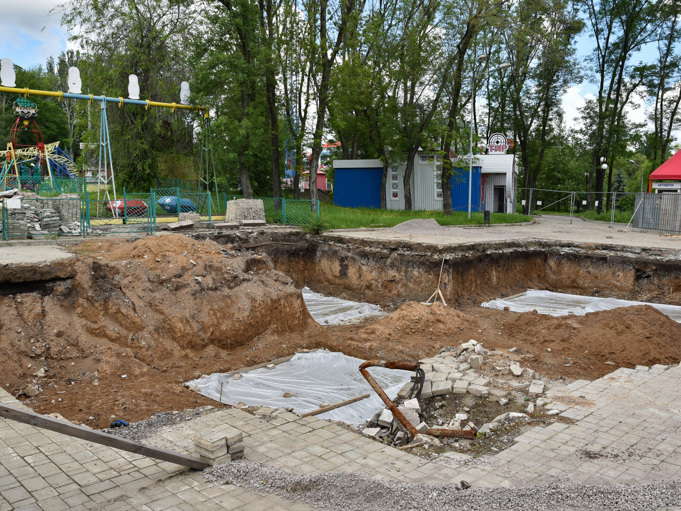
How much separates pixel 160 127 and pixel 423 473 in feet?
68.2

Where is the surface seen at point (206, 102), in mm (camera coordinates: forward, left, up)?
(20791, 5388, 6139)

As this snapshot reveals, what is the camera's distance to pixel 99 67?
21.4 metres

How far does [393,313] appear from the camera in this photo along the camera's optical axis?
1145cm

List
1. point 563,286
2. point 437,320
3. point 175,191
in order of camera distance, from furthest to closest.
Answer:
1. point 175,191
2. point 563,286
3. point 437,320

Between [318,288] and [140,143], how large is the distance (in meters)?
10.9

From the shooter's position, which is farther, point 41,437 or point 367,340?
point 367,340

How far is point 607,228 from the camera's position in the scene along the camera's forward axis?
928 inches

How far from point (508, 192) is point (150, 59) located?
20688mm

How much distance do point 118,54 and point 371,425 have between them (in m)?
21.0

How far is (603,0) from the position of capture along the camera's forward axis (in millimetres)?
33433

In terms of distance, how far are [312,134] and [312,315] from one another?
15901 millimetres

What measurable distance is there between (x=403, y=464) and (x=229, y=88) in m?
18.8

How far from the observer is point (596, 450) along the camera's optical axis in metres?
4.80

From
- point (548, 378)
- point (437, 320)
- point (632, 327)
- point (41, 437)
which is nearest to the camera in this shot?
point (41, 437)

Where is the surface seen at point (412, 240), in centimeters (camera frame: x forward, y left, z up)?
(1606, -228, 48)

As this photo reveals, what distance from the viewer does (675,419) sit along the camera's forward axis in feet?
17.9

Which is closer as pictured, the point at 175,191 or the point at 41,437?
the point at 41,437

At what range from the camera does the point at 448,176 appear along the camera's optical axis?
2539 cm

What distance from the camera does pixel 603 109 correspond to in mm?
34017

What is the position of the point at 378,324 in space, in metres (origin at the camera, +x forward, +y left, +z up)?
(11.19, -0.83, -1.51)

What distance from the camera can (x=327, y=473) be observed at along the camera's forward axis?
4.57m

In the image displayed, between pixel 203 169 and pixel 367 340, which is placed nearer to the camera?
pixel 367 340
